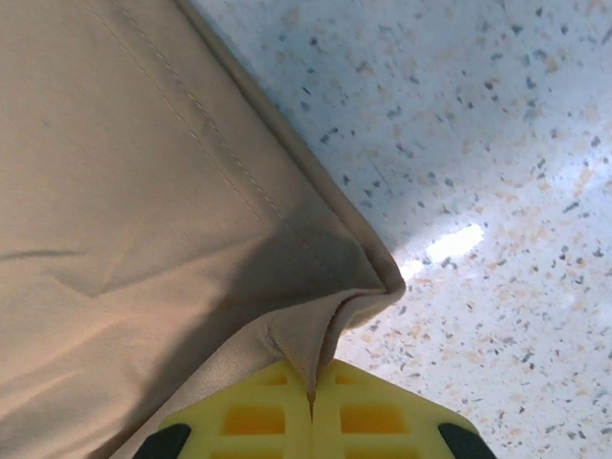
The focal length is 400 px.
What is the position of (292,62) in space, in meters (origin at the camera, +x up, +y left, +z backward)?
(0.042, 0.003, -0.100)

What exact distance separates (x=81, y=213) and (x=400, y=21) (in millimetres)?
99

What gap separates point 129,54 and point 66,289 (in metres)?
0.072

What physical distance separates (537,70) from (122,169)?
0.111 meters

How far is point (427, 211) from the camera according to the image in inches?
4.42

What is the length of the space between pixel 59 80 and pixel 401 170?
0.301ft

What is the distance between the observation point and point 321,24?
3.80 inches

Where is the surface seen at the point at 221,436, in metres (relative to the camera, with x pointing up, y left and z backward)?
(-0.032, 0.013, -0.060)

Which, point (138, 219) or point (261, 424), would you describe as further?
point (138, 219)

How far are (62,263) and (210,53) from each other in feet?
0.245

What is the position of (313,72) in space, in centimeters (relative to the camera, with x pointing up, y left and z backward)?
(3.9, -0.2, -10.1)

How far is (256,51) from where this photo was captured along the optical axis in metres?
0.099

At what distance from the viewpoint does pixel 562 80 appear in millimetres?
100

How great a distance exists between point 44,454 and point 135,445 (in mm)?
37

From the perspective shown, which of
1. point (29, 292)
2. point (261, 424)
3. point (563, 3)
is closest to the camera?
point (261, 424)

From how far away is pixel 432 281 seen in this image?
11.9 centimetres

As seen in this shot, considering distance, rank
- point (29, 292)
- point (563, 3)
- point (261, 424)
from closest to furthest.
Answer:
point (261, 424)
point (563, 3)
point (29, 292)

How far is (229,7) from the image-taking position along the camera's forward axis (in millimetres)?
96

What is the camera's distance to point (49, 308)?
123 mm

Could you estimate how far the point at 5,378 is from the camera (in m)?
0.131

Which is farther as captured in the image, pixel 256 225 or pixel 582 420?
pixel 582 420

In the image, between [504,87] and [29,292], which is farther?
[29,292]

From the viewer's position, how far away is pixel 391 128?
0.105 meters
